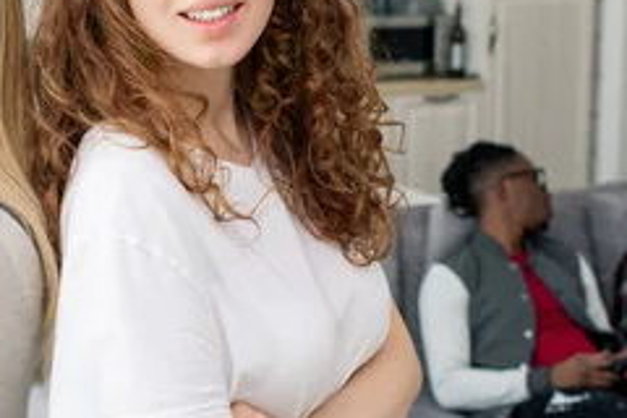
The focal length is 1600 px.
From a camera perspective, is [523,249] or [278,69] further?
[523,249]

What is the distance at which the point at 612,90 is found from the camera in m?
7.16

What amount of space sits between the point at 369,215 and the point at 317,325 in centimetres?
17

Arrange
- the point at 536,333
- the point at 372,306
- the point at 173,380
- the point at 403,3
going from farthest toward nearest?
the point at 403,3, the point at 536,333, the point at 372,306, the point at 173,380

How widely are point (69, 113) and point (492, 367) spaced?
241 cm

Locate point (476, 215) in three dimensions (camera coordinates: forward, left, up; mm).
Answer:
(3740, -379, -15)

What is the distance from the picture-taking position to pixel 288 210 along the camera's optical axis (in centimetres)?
142

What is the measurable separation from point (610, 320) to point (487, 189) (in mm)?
561

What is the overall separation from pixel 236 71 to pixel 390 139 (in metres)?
4.69

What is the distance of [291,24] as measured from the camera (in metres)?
1.47

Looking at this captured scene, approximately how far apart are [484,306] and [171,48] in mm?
2367

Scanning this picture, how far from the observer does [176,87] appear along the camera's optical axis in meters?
1.36

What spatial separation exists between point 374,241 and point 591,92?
595 cm

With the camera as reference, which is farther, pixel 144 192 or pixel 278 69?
pixel 278 69

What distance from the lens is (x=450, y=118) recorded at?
6977 millimetres

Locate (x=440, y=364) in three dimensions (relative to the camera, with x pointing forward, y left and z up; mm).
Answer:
(3602, -284, -349)

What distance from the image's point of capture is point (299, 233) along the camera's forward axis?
1416 millimetres

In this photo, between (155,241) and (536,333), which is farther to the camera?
(536,333)

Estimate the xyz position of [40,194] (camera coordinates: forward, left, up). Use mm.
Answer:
(1333, 229, 12)

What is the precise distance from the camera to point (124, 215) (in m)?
1.24

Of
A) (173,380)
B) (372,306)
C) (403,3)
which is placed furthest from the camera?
(403,3)

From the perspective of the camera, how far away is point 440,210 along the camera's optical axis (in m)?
3.88

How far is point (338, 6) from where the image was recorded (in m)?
1.48
